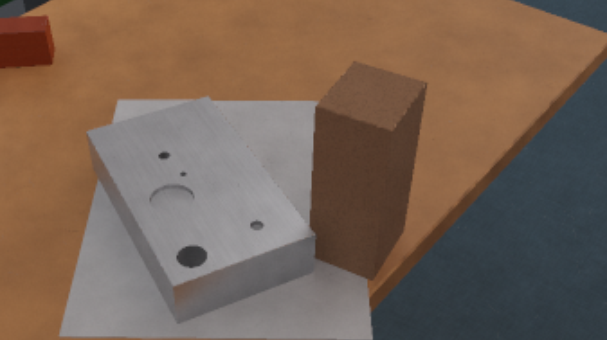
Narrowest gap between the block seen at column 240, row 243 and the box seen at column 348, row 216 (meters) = 0.005
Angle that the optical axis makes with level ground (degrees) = 41
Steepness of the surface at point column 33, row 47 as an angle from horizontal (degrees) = 90
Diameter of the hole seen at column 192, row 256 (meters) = 0.023
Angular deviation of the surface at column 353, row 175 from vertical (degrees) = 0
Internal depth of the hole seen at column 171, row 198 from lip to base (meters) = 0.004
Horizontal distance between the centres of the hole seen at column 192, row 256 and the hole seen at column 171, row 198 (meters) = 0.067
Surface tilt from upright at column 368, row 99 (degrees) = 90
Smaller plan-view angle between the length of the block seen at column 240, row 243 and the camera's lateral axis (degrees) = 61
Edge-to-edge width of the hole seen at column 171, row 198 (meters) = 0.036
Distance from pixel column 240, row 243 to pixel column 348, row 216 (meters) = 0.085
